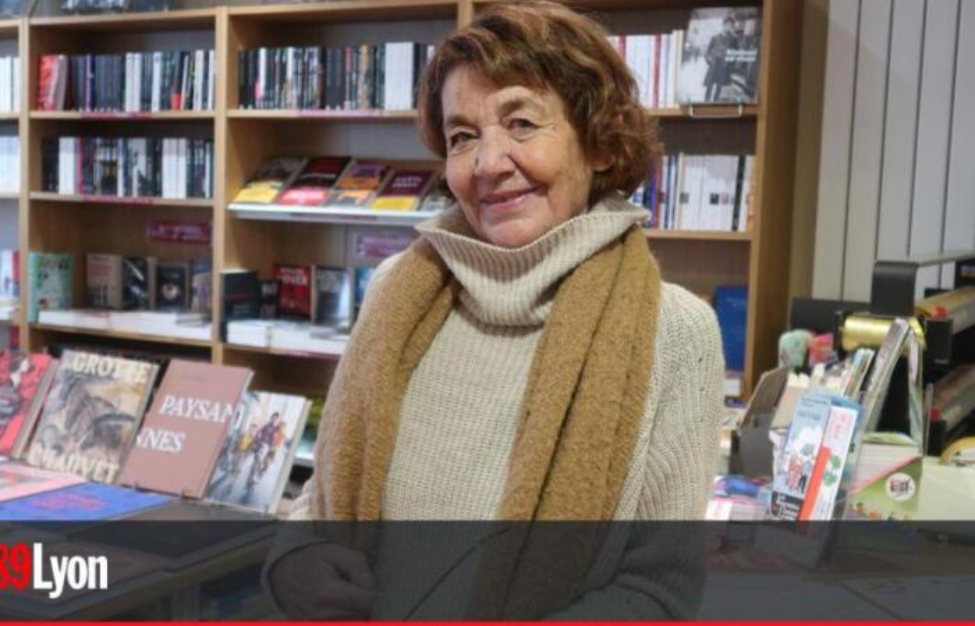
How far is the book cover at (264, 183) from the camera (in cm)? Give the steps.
Edge pixels: (232, 202), (305, 158)
Real span ≈ 33.6 cm
Span in pixels = sqrt((305 - 232)^2 + (202 - 158)^2) = 85 px
Focal length ≈ 1040 px
Distance = focal length * real span / span in pixels = 1040 * 33.6 / 85 = 411.1 cm
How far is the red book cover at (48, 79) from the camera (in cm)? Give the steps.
Edge pixels: (49, 54), (44, 110)
Real span ≈ 24.1 cm
Span in pixels = sqrt((49 - 44)^2 + (110 - 54)^2) = 56 px
Distance = focal length * real span / span in pixels = 1040 * 24.1 / 56 = 447.6 cm
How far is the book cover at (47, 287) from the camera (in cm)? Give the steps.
Edge pixels: (36, 251), (36, 322)
Real span ≈ 31.1 cm
Span in pixels = 322 - 251 = 71 px
Distance = focal length * real span / span in pixels = 1040 * 31.1 / 71 = 455.5 cm
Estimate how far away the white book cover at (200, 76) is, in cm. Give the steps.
Edge pixels: (200, 49), (198, 110)
Real span ≈ 24.2 cm
Span in pixels = sqrt((200 - 198)^2 + (110 - 49)^2) = 61 px
Distance = focal length * real span / span in pixels = 1040 * 24.2 / 61 = 412.6 cm
